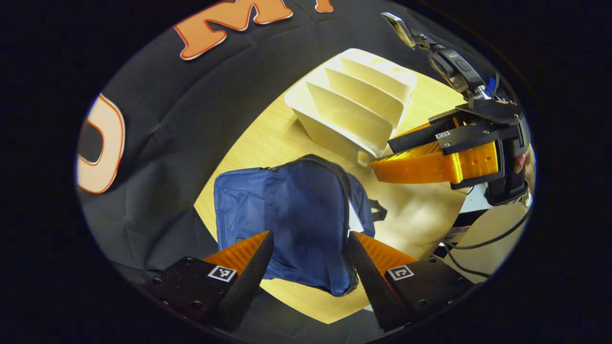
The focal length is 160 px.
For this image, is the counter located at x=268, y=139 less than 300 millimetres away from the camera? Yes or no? no
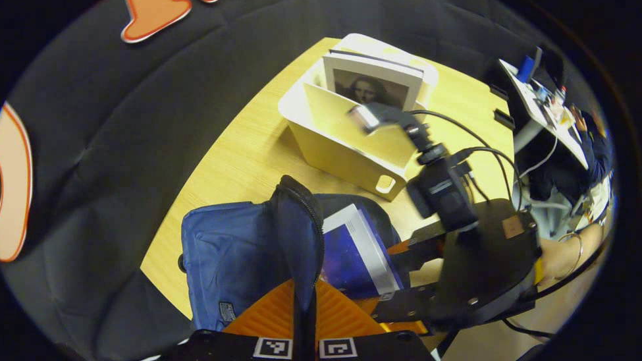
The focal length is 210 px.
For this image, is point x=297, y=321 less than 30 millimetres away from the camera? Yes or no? no
